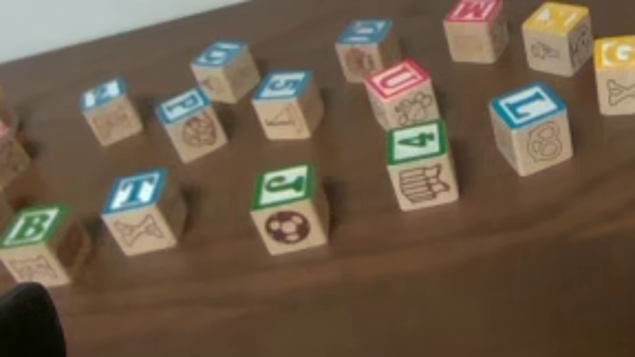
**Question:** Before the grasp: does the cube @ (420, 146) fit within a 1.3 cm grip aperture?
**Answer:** no

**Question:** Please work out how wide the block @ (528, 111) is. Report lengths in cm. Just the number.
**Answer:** 3.6

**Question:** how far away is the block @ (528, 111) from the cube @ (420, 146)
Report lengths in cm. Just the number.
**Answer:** 5.6

